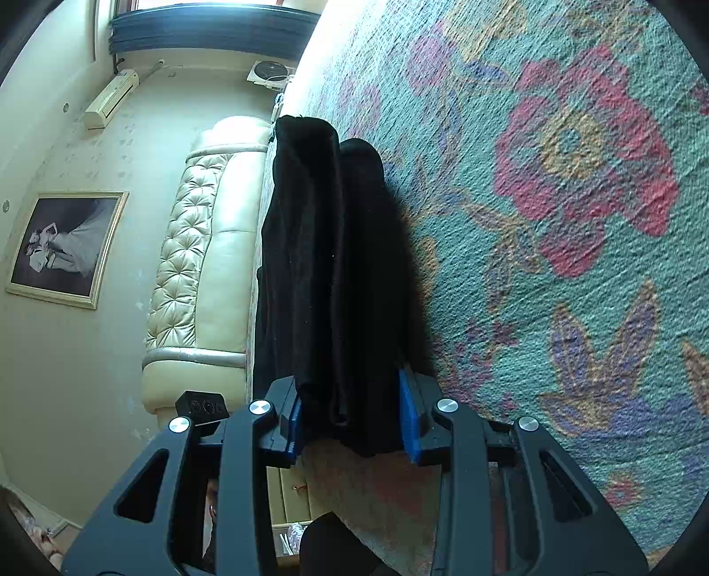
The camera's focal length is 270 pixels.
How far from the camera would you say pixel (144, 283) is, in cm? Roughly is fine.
135
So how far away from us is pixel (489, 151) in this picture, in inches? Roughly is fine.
4
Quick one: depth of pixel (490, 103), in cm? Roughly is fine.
9
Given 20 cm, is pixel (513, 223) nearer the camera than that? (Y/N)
Y
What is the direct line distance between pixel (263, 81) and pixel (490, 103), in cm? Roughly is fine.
284
